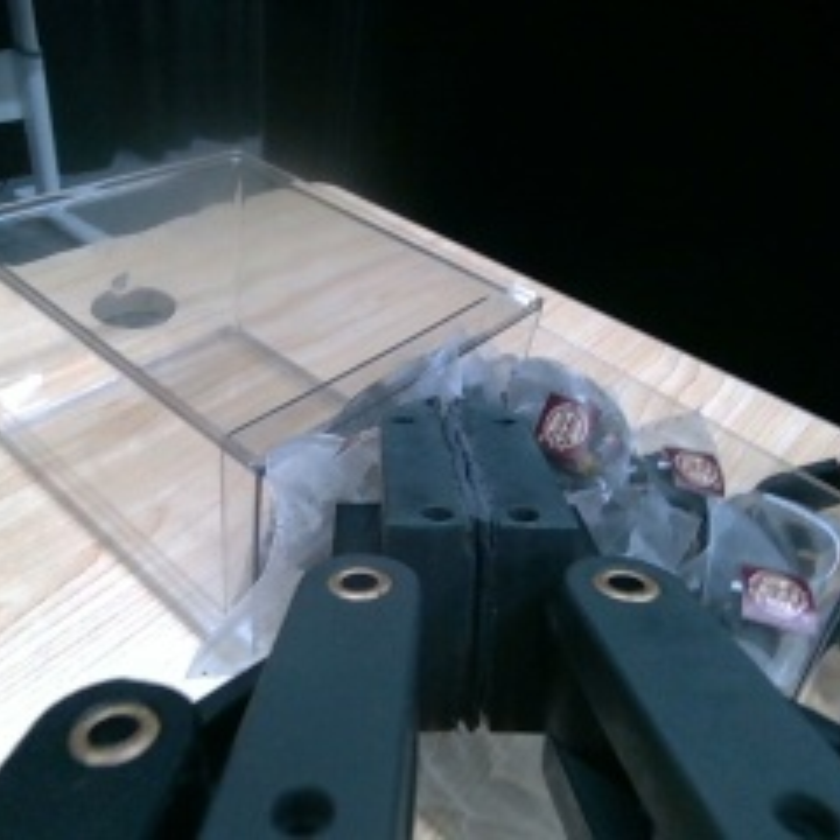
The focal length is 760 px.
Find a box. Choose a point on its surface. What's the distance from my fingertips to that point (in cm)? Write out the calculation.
Where the fingertips would meet: at (435, 470), depth ≈ 11.4 cm
Box: at (197, 306), depth ≈ 42.3 cm
Ahead = object depth - fingertip depth = 42.3 - 11.4 = 30.9 cm
Right of the fingertips ≈ -10.6 cm
Down from the fingertips ≈ -7.1 cm
Total distance = √(ahead² + right² + down²) = √(30.9² + (-10.6)² + (-7.1)²) = 33.4 cm
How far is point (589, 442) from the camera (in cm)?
26.2
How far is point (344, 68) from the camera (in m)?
1.216
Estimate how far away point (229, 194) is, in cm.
39.8
